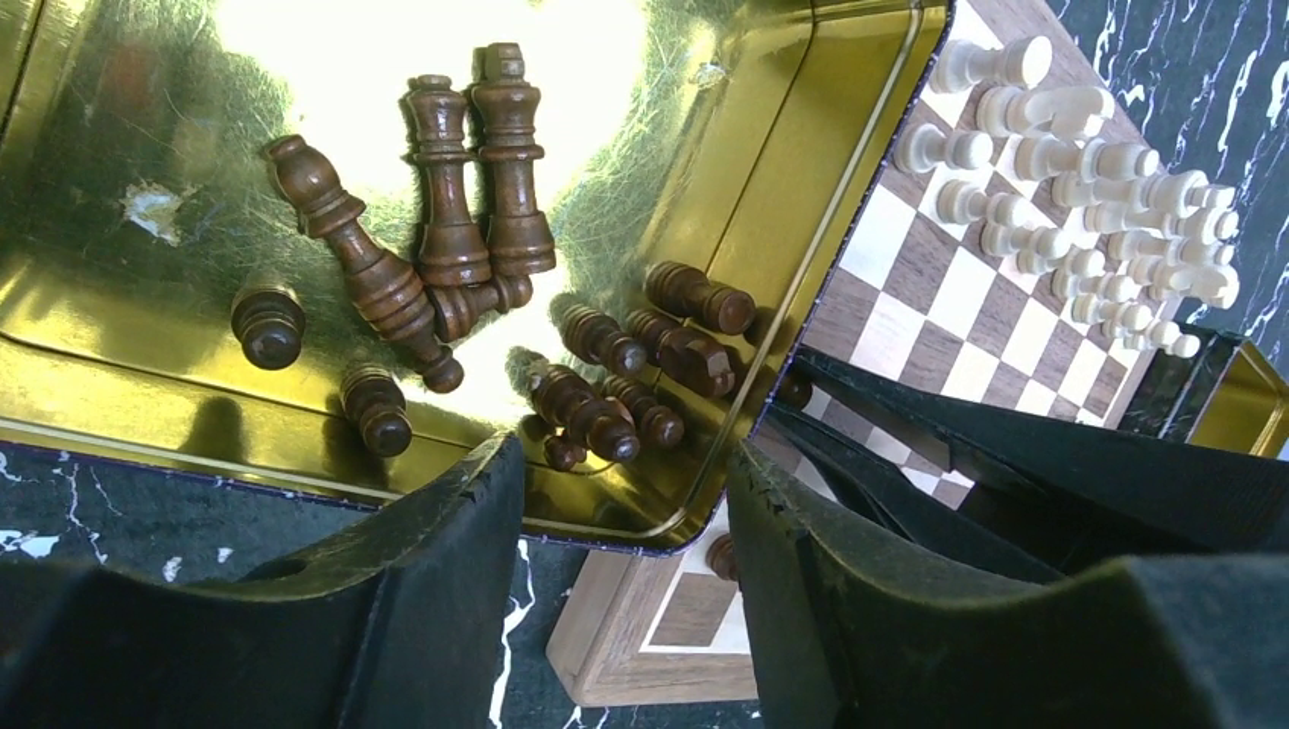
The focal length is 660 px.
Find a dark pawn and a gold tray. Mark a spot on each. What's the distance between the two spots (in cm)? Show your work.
Dark pawn: pixel (373, 401), depth ~ 16.2 cm
Gold tray: pixel (722, 110), depth ~ 19.8 cm
Gap across the image ~ 12.6 cm
Depth gap = 19.8 - 16.2 = 3.6 cm
Straight-line distance = sqrt(gap across the image**2 + depth gap**2) = sqrt(12.6**2 + 3.6**2) = 13.1 cm
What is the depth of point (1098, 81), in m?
0.255
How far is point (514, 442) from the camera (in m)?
0.137
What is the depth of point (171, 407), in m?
0.135
